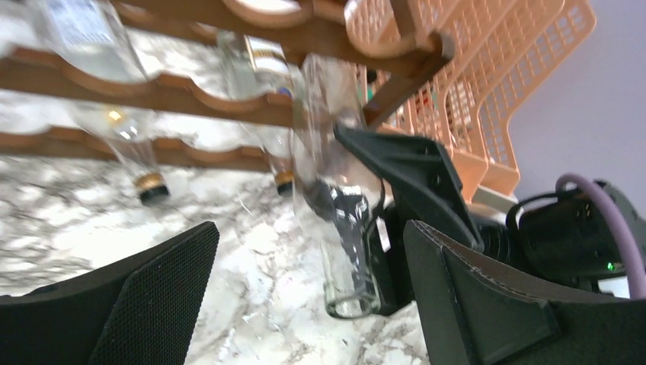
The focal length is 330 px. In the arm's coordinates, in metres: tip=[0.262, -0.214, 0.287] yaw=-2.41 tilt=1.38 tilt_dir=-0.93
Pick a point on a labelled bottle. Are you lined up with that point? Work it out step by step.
Labelled bottle: at (259, 71)
Spot straight below the gripper: (212, 306)
Offset right in the picture ≈ 0.004 m
Offset up in the picture ≈ 0.283 m
Picture right, in the arm's axes = (cos(yaw), sin(yaw)) = (cos(-2.41), sin(-2.41)) = (-0.744, -0.668)
Picture up, in the arm's axes = (-sin(yaw), cos(yaw)) = (0.668, -0.744)
Move = offset right · picture right + offset up · picture up = 0.004 · (-0.744, -0.668) + 0.283 · (0.668, -0.744) = (0.186, -0.213) m
Target = tip + move = (0.262, -0.214) + (0.186, -0.213) = (0.448, -0.427) m
Length of the move = √(0.186² + (-0.213)²) = 0.283 m
Lined up (within 0.02 m)? 0.283 ≥ 0.02, so no
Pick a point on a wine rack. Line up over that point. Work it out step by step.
Wine rack: at (308, 30)
Spot straight below the gripper: (212, 306)
Offset right in the picture ≈ 0.005 m
Offset up in the picture ≈ 0.167 m
Picture right, in the arm's axes = (cos(yaw), sin(yaw)) = (cos(-2.41), sin(-2.41)) = (-0.744, -0.668)
Picture up, in the arm's axes = (-sin(yaw), cos(yaw)) = (0.668, -0.744)
Move = offset right · picture right + offset up · picture up = 0.005 · (-0.744, -0.668) + 0.167 · (0.668, -0.744) = (0.108, -0.128) m
Target = tip + move = (0.262, -0.214) + (0.108, -0.128) = (0.370, -0.342) m
Length of the move = √(0.108² + (-0.128)²) = 0.167 m
Already lined up (within 0.02 m)? 0.167 ≥ 0.02, so no
